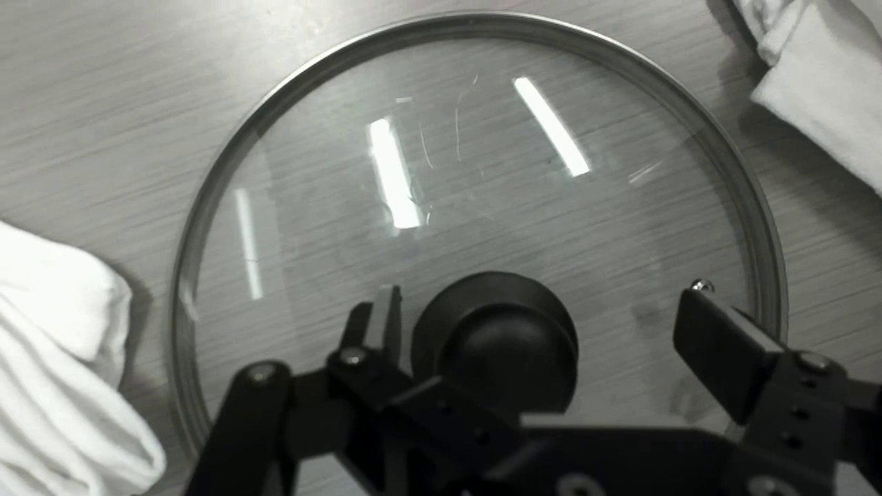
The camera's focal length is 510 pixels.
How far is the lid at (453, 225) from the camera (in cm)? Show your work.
Physical size ≈ 23.8 cm
Endpoints: (183, 237), (769, 213)
Size in the image = √((769 - 183)² + (237 - 213)²) = 586 px
Distance = focal length · physical size / size in the image = 510 · 23.8 / 586 = 20.7 cm
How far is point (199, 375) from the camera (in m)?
0.21
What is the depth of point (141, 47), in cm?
19.5
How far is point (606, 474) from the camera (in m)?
0.08
